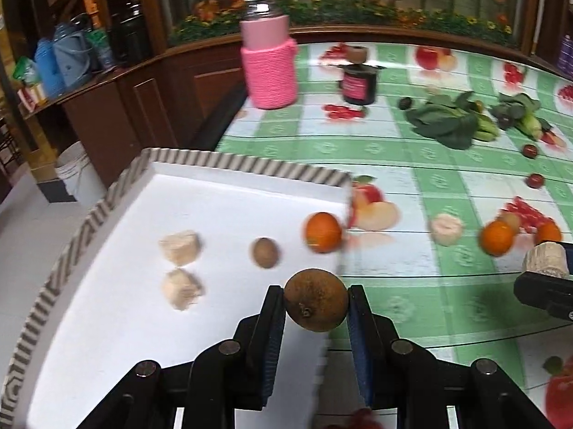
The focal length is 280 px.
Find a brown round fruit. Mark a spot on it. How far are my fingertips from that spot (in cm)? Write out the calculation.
Where the fingertips would meet: at (314, 294), depth ≈ 13.1 cm
Brown round fruit: at (317, 299), depth ≈ 10.4 cm
Forward = object depth - fingertip depth = 10.4 - 13.1 = -2.7 cm
Right of the fingertips ≈ 0.1 cm
Down from the fingertips ≈ -0.5 cm
Straight-line distance = √(forward² + right² + down²) = √((-2.7)² + 0.1² + (-0.5)²) = 2.7 cm
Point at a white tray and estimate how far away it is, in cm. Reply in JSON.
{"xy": [102, 316], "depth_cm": 17.2}
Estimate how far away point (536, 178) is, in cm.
26.7
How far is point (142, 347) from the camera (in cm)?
16.3
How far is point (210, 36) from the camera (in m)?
0.993
